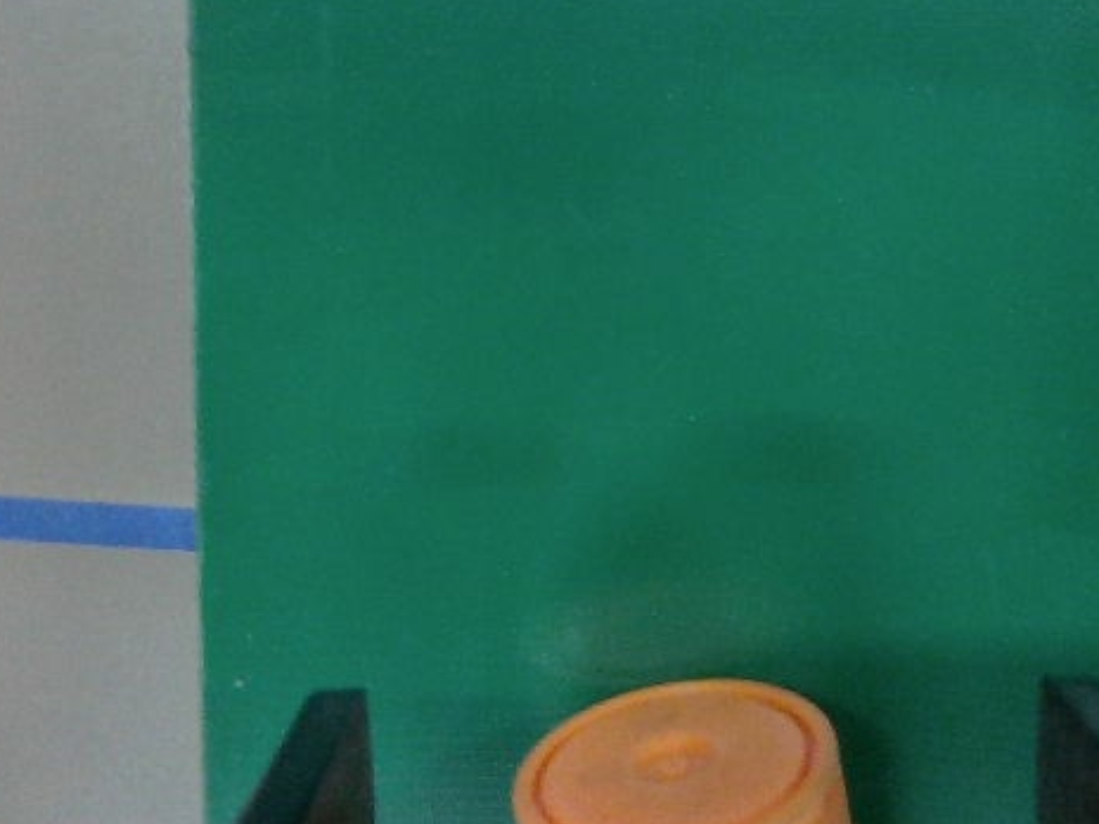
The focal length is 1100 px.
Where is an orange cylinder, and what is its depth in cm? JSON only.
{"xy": [709, 780], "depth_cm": 15.4}
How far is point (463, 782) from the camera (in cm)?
17.8
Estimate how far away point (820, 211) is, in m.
0.162
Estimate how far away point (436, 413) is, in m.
0.169
